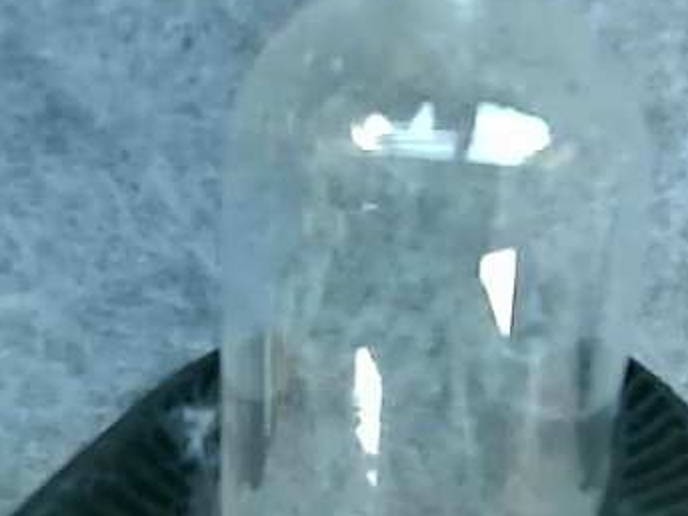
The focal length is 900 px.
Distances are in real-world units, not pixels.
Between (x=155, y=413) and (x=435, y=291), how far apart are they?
0.116 ft

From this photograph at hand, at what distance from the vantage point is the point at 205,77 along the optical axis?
104mm

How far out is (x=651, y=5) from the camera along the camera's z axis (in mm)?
102

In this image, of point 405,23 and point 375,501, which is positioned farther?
point 375,501

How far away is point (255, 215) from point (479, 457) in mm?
42

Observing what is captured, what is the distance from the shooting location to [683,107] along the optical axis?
107mm

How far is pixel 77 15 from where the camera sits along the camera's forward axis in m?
0.10

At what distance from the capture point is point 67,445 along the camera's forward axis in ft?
0.40

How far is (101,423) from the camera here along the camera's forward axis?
120 mm

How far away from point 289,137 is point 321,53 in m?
0.01

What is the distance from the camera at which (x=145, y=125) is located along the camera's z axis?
10.6cm

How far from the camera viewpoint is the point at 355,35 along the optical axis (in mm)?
97

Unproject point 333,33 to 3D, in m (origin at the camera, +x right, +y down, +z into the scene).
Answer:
(-0.001, -0.025, 0.098)

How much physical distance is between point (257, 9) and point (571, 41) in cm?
3.6

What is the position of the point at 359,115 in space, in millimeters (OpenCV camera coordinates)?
(2, -16, 99)

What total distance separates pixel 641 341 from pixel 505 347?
0.062ft

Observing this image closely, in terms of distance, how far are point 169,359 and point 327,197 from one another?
0.03 metres

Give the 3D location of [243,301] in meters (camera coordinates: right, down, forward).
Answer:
(-0.012, 0.005, 0.109)

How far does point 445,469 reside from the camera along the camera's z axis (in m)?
0.12
